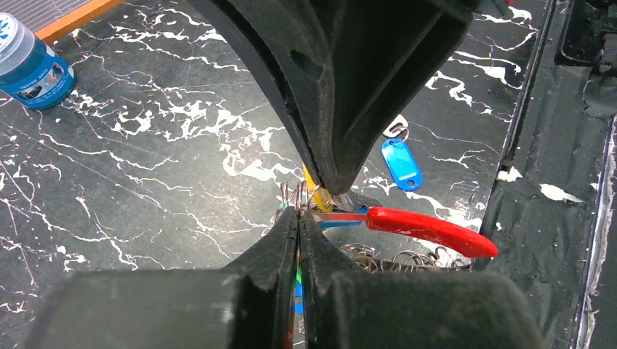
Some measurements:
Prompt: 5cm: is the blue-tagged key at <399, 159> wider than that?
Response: no

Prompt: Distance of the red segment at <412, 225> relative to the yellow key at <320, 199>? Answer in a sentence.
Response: It's about 4.5cm.

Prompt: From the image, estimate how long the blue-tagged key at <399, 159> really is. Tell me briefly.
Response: Looks like 4.9cm.

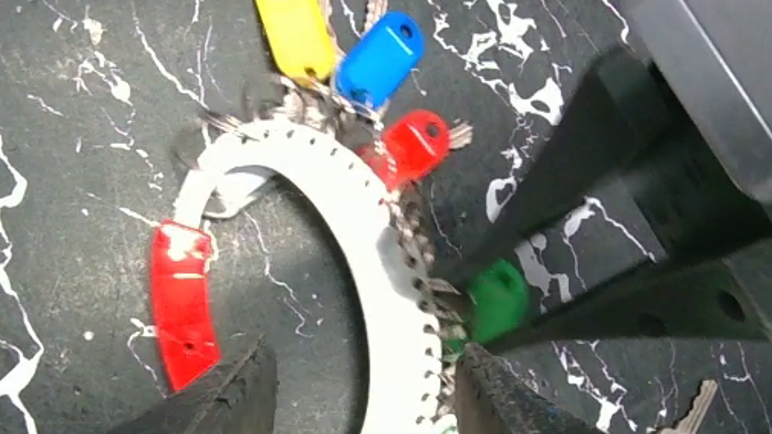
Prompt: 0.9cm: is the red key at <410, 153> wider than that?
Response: yes

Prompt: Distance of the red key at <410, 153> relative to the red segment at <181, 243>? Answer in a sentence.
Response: It's about 9.0cm.

